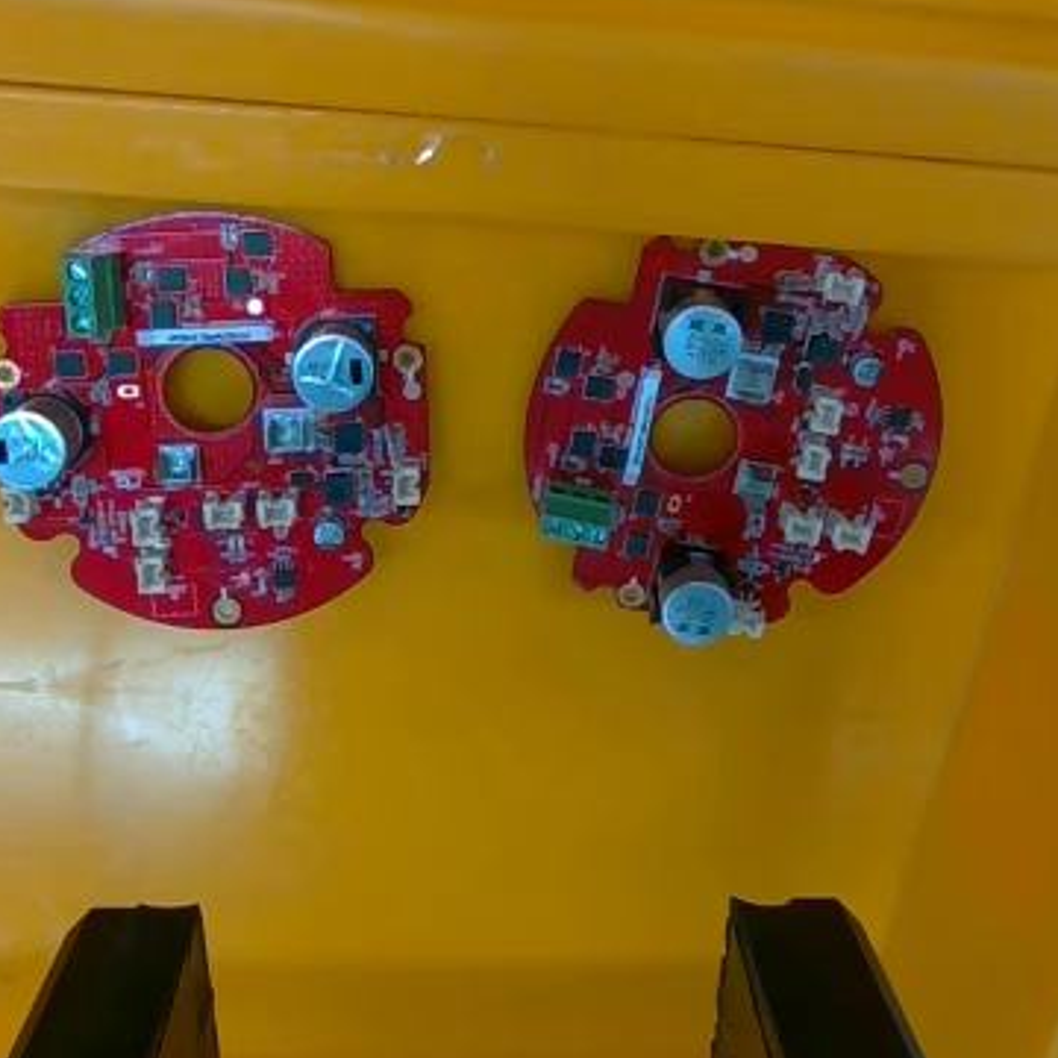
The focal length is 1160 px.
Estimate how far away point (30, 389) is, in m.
0.241
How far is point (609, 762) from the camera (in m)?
0.300
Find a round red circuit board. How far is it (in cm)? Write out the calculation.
Position in the image: (833, 439)
Opposite edges: (526, 432), (934, 454)
Size in pixels = √((934 - 526)² + (454 - 432)²) = 409 px
Actual size ≈ 9.0 cm
Depth = focal length × actual size / size in pixels = 1160 × 9.0 / 409 = 25.5 cm
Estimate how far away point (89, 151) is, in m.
0.168
